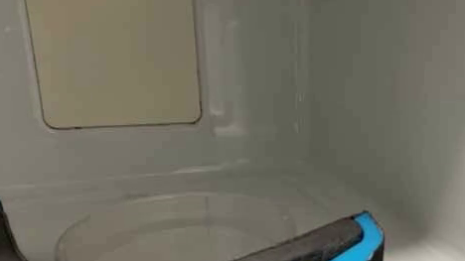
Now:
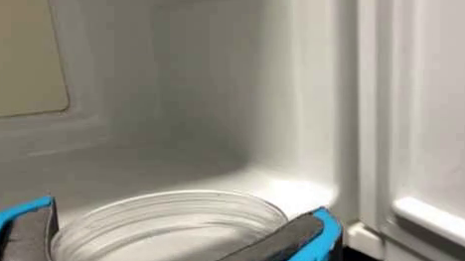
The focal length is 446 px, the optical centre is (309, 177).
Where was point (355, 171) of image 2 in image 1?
out of view
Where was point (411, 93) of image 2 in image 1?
out of view
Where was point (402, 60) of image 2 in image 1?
out of view
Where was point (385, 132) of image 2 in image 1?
out of view
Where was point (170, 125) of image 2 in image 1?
[309, 153]
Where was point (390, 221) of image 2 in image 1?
out of view
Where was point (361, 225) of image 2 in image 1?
out of view
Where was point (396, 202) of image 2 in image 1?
out of view
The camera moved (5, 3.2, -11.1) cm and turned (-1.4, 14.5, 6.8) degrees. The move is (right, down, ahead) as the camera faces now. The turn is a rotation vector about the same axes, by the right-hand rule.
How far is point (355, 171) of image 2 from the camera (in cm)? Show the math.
Match in image 1: out of view, so can't triangulate
Depth by eye ≈ 27.7 cm
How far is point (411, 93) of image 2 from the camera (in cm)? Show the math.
Match in image 1: out of view, so can't triangulate
Depth by eye ≈ 23.0 cm
